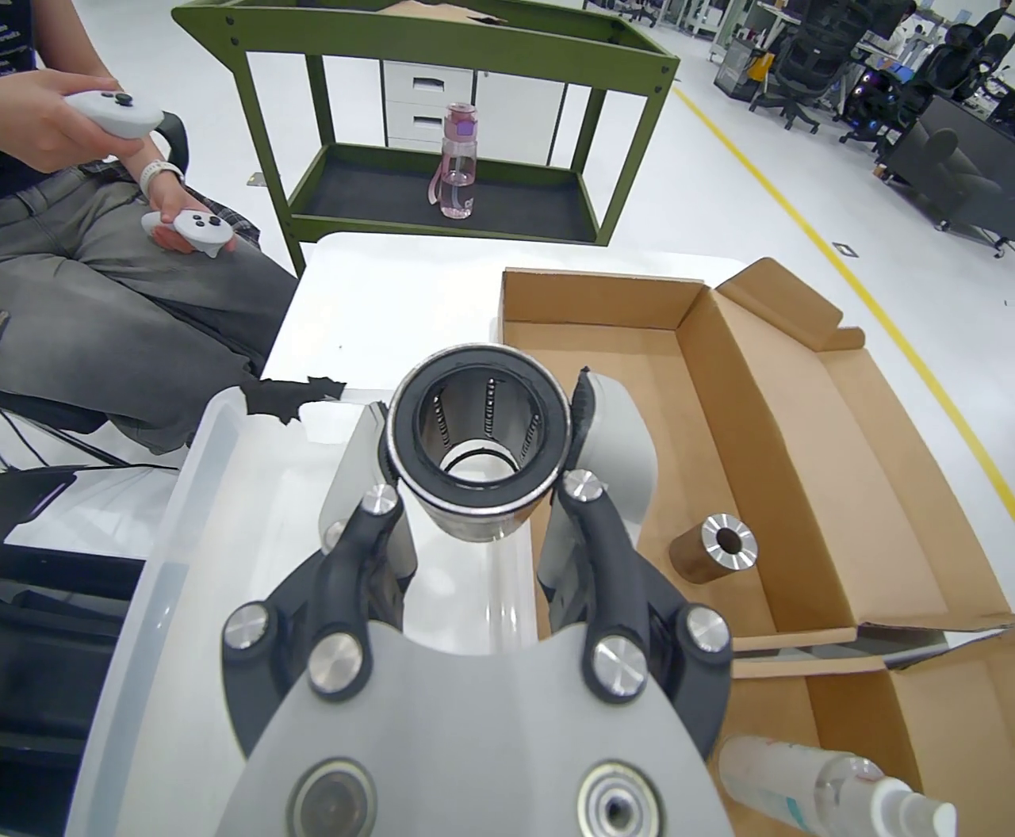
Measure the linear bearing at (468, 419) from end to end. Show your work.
Real size: about 5.3 cm
Edge pixels: (422, 363), (537, 503)
Size in pixels = sqrt((537 - 422)^2 + (503 - 363)^2) = 181 px
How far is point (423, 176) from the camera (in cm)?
97.2
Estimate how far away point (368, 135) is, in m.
2.015
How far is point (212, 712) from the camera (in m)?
0.222
